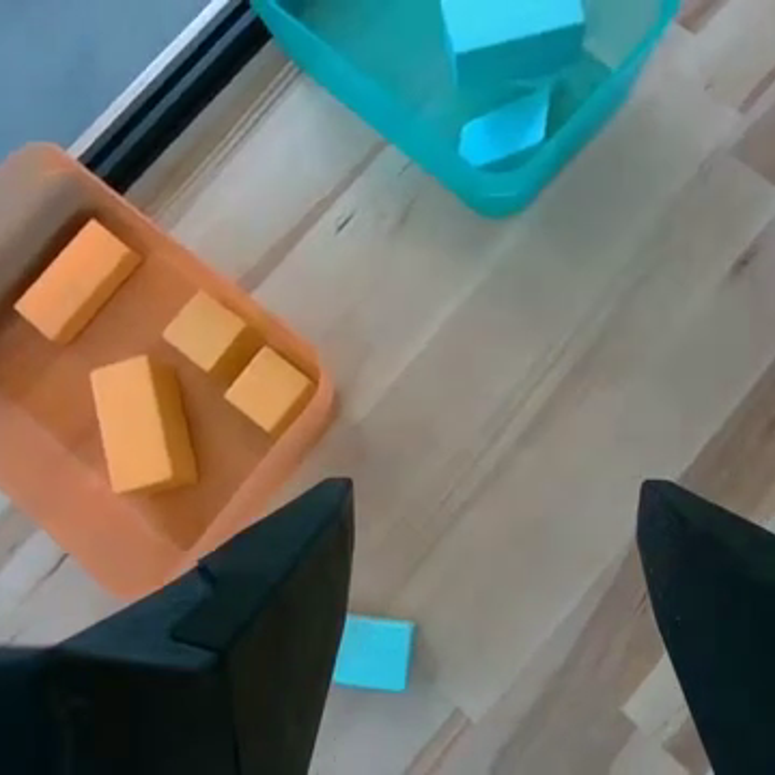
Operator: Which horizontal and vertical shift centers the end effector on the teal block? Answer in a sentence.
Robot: Correction is 4.1 cm left and 15.9 cm down.
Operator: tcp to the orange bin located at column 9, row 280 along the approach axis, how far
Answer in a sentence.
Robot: It's 25.1 cm.
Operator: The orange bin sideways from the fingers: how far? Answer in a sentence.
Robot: I'd say 23.0 cm left.
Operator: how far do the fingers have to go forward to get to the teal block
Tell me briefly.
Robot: 15.5 cm forward.
